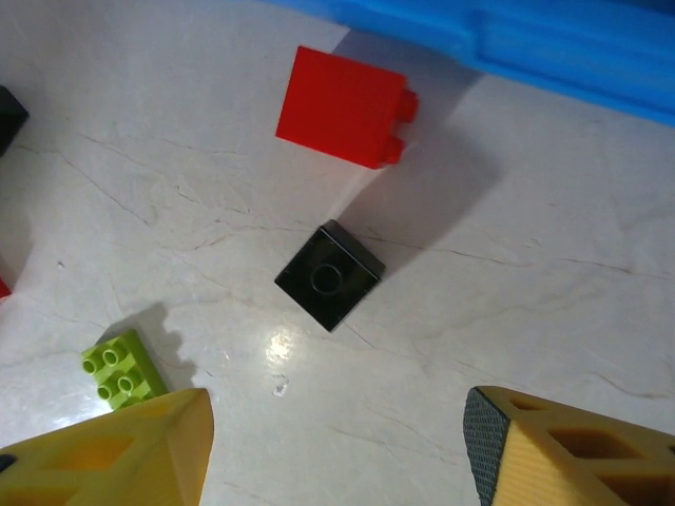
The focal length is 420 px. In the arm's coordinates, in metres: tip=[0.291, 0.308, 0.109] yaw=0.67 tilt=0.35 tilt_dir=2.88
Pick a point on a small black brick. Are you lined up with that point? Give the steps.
Small black brick: pixel (328, 276)
Spot straight below the gripper: (382, 295)
Error right in the image ≈ -0.020 m
Error up in the image ≈ 0.013 m
Image right, in the arm's axes = (cos(yaw), sin(yaw)) = (cos(0.67), sin(0.67)) = (0.784, 0.621)
Image up, in the arm's axes = (-sin(yaw), cos(yaw)) = (-0.621, 0.784)
Move = error right * image right + error up * image up = -0.020 * (0.784, 0.621) + 0.013 * (-0.621, 0.784) = (-0.024, -0.002) m
Goal = tip + move = (0.291, 0.308) + (-0.024, -0.002) = (0.267, 0.306) m
Length of the move = sqrt((-0.024)^2 + (-0.002)^2) = 0.024 m
Lined up (within 0.02 m)? 0.024 >= 0.02, so no
